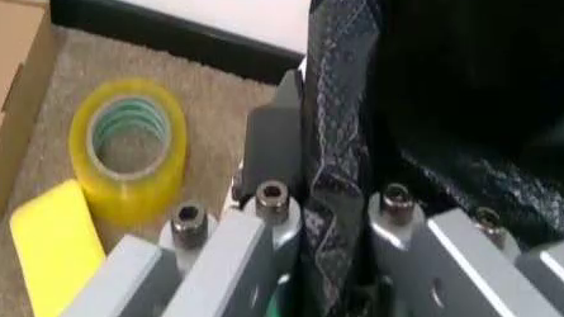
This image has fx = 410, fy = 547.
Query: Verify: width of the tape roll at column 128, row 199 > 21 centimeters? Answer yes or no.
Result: No.
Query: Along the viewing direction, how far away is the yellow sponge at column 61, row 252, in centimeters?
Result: Looks like 38.3 centimeters.
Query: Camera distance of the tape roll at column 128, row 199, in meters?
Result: Its depth is about 0.416 meters.
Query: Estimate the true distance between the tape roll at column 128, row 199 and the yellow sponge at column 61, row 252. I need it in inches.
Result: 2.7 inches
